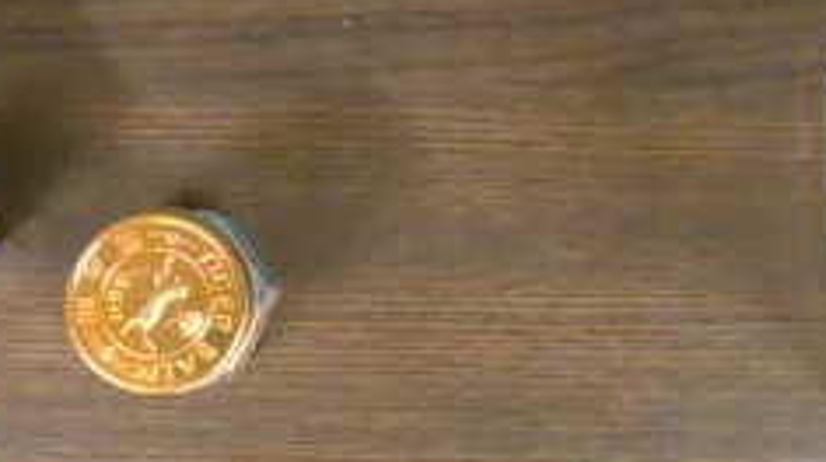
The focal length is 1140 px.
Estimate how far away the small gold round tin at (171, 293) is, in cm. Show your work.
Real size ≈ 3.8 cm
Opposite edges: (171, 211), (171, 393)
Size in the image = 393 - 211 = 182 px
Distance from the camera = focal length * real size / size in the image = 1140 * 3.8 / 182 = 23.8 cm
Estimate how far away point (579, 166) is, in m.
0.300
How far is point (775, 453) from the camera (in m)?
0.299
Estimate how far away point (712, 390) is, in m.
0.299
